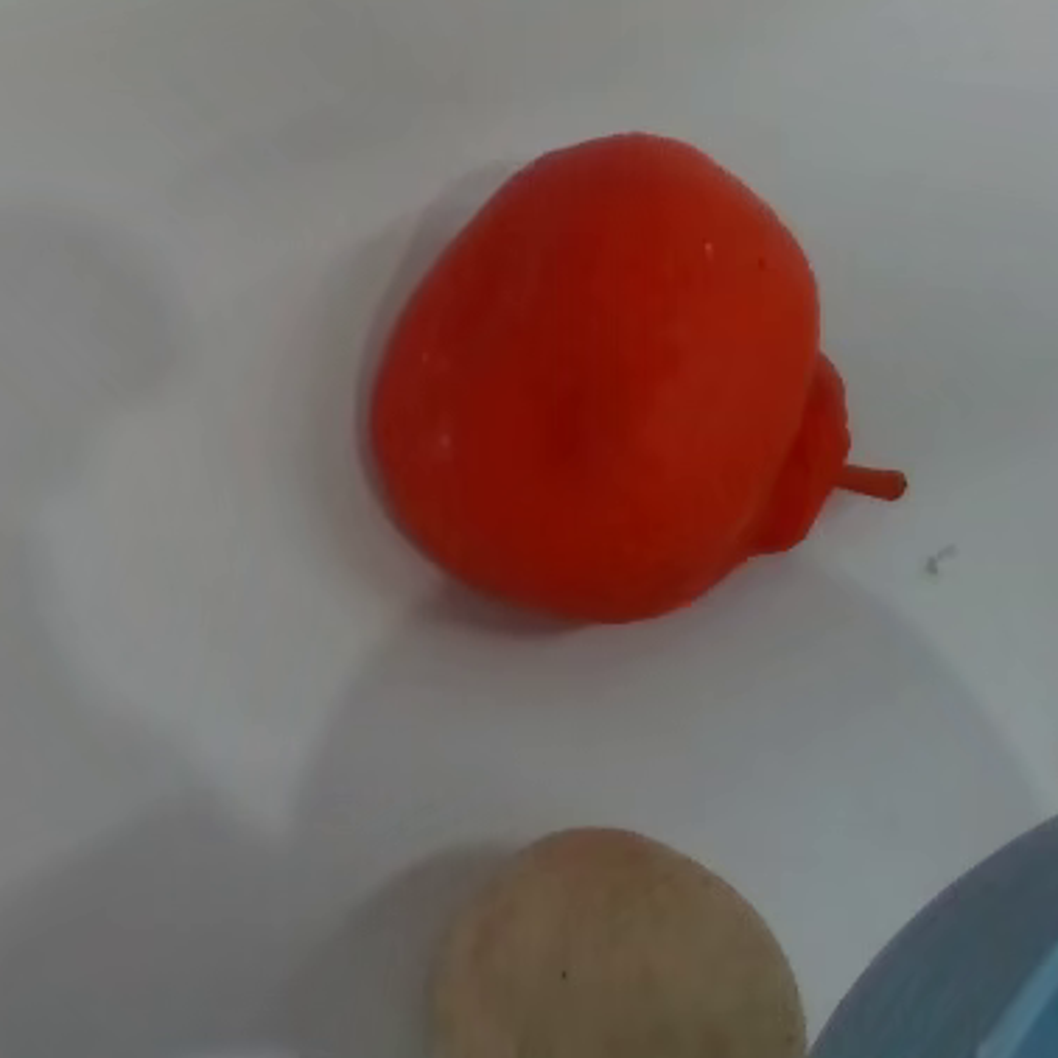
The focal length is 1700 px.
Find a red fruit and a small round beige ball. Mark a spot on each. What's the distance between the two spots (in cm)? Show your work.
Red fruit: at (608, 421), depth ≈ 27.0 cm
Small round beige ball: at (617, 997), depth ≈ 26.3 cm
Offset across the image ≈ 8.9 cm
Depth offset = 27.0 - 26.3 = 0.7 cm
Straight-line distance = √(offset across the image² + depth offset²) = √(8.9² + 0.7²) = 8.9 cm
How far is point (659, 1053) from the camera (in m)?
0.261
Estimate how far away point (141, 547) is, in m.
0.305
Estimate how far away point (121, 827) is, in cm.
29.0
